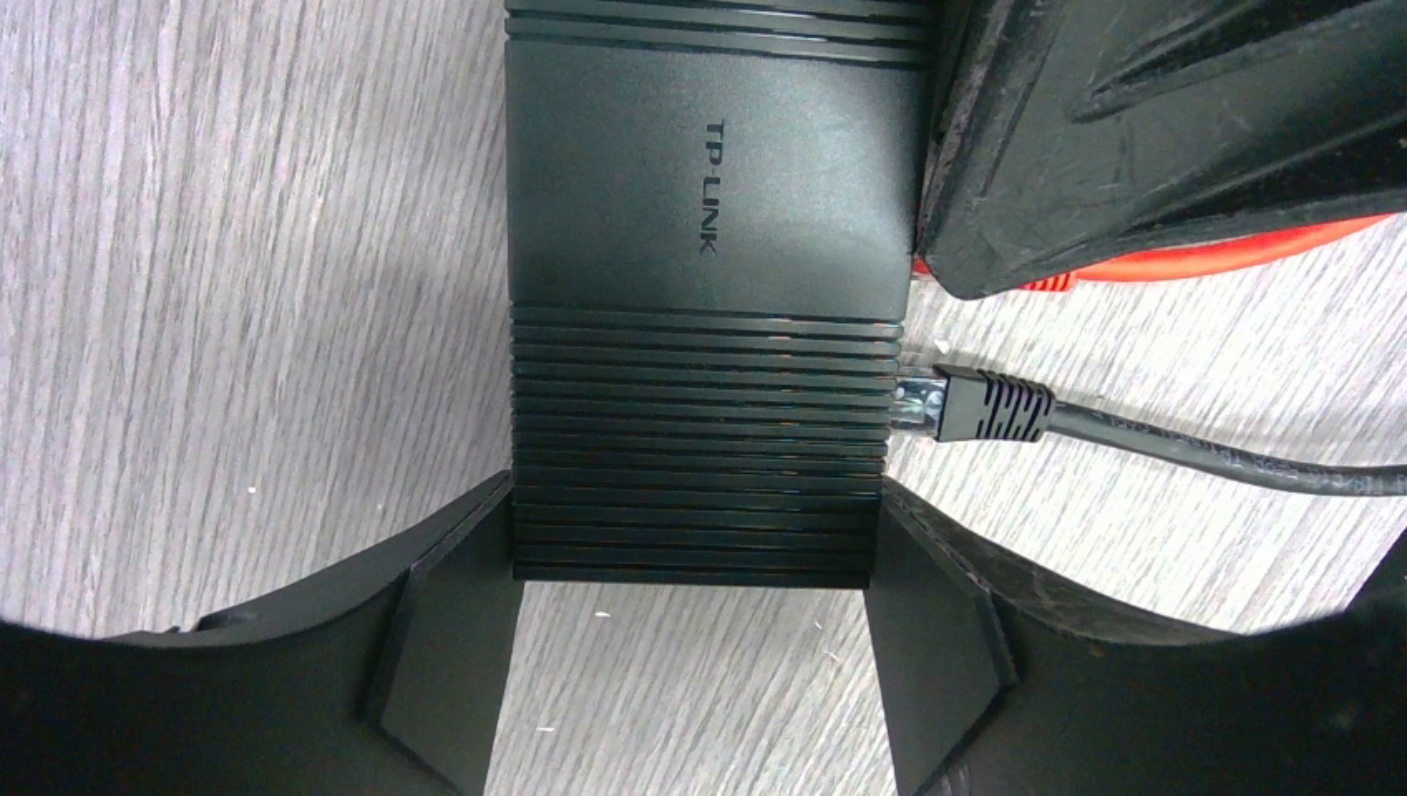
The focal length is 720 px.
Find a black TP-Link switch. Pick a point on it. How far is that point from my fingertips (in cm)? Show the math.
Where the fingertips would meet: at (687, 488), depth ≈ 14.9 cm
Black TP-Link switch: at (714, 334), depth ≈ 11.7 cm
Ahead = object depth − fingertip depth = 11.7 − 14.9 = -3.2 cm
Right of the fingertips ≈ 0.5 cm
Down from the fingertips ≈ -2.9 cm
Straight-line distance = √(ahead² + right² + down²) = √((-3.2)² + 0.5² + (-2.9)²) = 4.3 cm
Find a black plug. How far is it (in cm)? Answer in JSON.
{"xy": [983, 403], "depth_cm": 14.2}
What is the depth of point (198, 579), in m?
0.153
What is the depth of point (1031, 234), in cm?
10.3
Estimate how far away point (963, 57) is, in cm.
10.1
